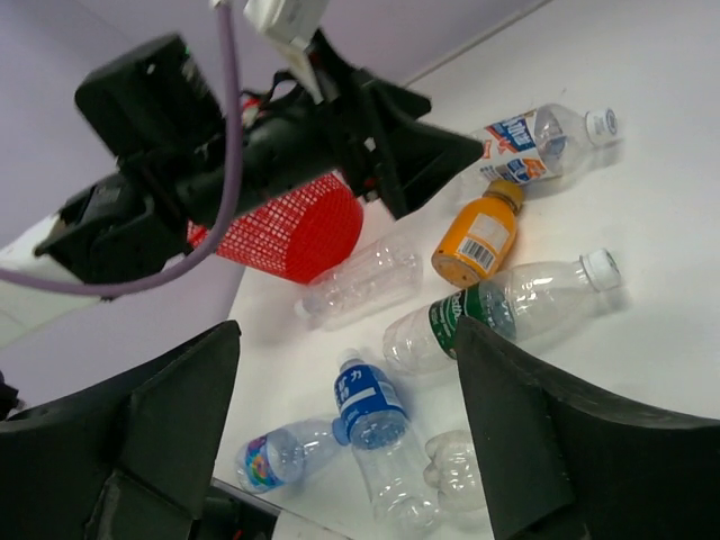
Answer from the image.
Suppose the picture is spun 180°: on which side of the orange-filled bottle at <474, 248> does the colourful blue label at <261, 475> land, left or right? Return JSON. Answer: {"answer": "right"}
If a marble started at the orange-filled bottle at <474, 248> and rolled straight toward the right edge of the photo, would it cross the photo's centre line? Return JSON. Answer: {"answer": "no"}
To grab the colourful blue label at <261, 475> from the side while staying clear of the green label at <484, 303>, approach from its left or right side, camera's view? Return JSON. Answer: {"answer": "left"}
Would the colourful blue label at <261, 475> have a bigger row number than the orange-filled bottle at <474, 248> in an image array where row 0 is the top? Return JSON. Answer: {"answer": "yes"}
If the photo were flipped horizontally, which side would the green label at <484, 303> be on, left or right? Return JSON. Answer: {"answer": "left"}
